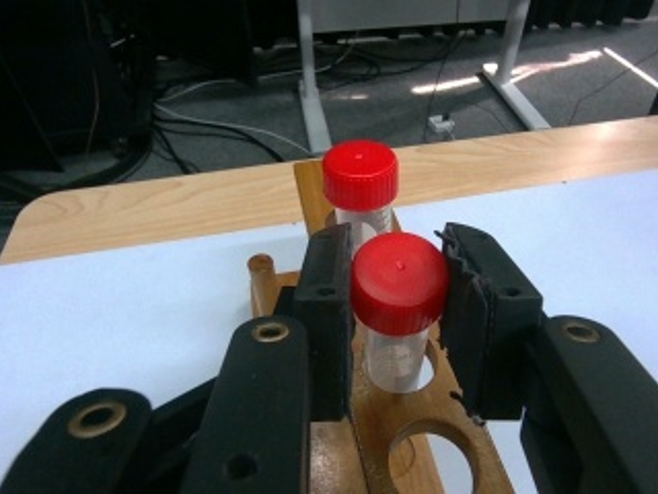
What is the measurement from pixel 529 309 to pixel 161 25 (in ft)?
6.187

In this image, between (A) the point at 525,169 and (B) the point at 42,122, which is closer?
(A) the point at 525,169

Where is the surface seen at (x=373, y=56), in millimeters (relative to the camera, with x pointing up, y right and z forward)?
(808, 190, 1889)

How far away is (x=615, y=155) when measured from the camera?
373 mm

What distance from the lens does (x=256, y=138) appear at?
150.3 centimetres

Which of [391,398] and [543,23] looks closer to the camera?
[391,398]

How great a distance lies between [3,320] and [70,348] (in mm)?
48

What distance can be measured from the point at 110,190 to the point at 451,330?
0.344m

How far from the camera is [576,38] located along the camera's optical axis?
1986 millimetres

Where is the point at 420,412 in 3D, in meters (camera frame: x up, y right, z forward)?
(-0.044, 0.024, 0.116)

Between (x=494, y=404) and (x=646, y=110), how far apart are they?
1.920 m

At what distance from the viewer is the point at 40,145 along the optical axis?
3.916 feet

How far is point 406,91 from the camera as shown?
168.4cm

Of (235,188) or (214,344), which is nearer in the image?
(214,344)

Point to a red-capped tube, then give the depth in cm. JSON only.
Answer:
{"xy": [397, 309], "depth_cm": 8.1}

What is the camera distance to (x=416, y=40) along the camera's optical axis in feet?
6.551

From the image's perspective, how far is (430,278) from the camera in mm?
84

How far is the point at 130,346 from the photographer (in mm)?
238
